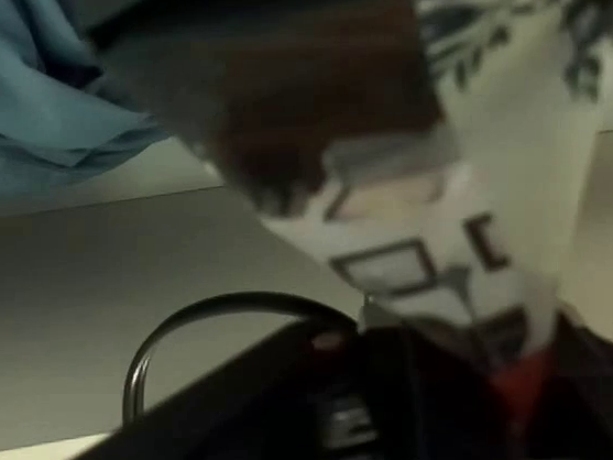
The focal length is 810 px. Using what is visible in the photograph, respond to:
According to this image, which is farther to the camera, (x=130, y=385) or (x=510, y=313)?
(x=130, y=385)

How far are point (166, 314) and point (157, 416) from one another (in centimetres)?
23.3

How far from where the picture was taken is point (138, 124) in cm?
27.7

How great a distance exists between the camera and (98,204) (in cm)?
47.7

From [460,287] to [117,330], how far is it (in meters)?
0.26

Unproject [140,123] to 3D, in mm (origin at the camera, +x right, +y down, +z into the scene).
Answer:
(-58, -37, 279)

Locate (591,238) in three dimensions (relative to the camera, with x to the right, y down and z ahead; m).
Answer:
(0.129, 0.003, 0.368)

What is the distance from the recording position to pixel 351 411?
123 mm

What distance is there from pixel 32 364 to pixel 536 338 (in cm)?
24.9

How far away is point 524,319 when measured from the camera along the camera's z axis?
9.4cm

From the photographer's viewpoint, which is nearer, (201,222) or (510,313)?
(510,313)

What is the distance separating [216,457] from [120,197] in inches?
15.67

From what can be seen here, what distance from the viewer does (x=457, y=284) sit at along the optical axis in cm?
8.7

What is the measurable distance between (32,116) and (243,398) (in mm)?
199

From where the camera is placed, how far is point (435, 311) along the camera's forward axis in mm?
90

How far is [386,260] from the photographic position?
84 mm

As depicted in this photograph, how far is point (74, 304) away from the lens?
35.0 centimetres

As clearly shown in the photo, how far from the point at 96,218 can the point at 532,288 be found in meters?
0.39

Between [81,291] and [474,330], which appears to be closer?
[474,330]

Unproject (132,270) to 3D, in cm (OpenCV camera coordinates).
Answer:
(-8.2, 1.9, 38.0)

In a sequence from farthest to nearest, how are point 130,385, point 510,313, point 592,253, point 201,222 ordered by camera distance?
point 201,222
point 592,253
point 130,385
point 510,313

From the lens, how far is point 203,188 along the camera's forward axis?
485 millimetres

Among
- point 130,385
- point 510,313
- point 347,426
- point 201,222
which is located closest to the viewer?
point 510,313
